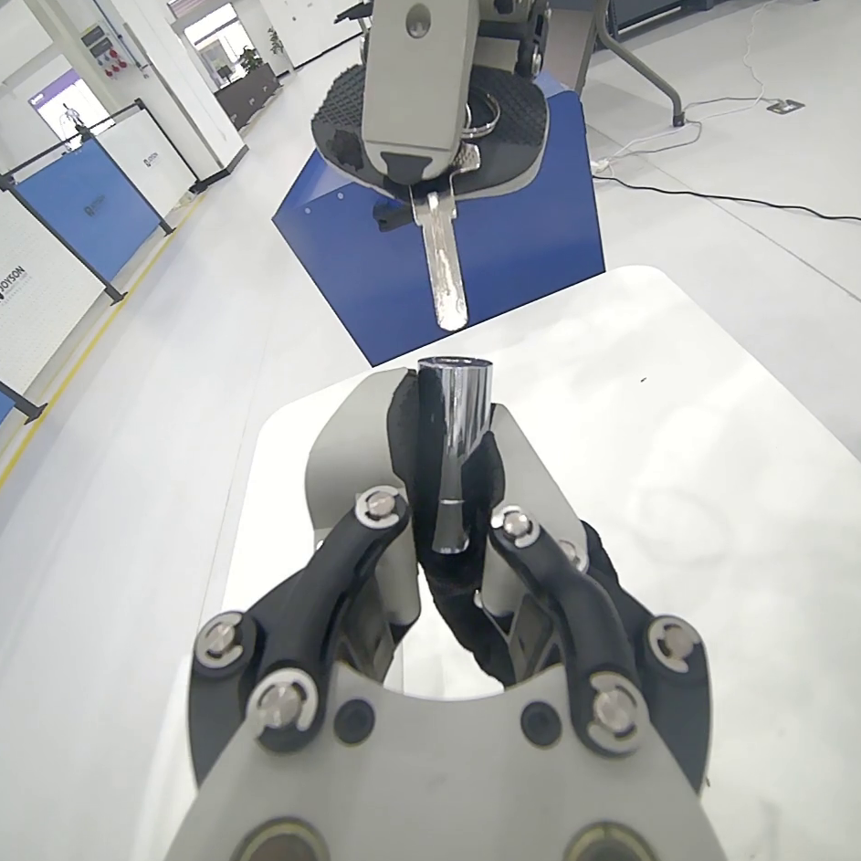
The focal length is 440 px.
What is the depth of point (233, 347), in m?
2.261
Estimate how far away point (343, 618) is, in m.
0.072
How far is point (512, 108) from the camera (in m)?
0.109
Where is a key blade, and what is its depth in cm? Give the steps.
Position in the image: (435, 215)
Edges: (432, 192), (448, 330)
Apparent size = sqrt((448 - 432)^2 + (330 - 192)^2) = 139 px
Physical size: about 3.3 cm
Distance = focal length * physical size / apparent size = 440 * 3.3 / 139 = 10.4 cm
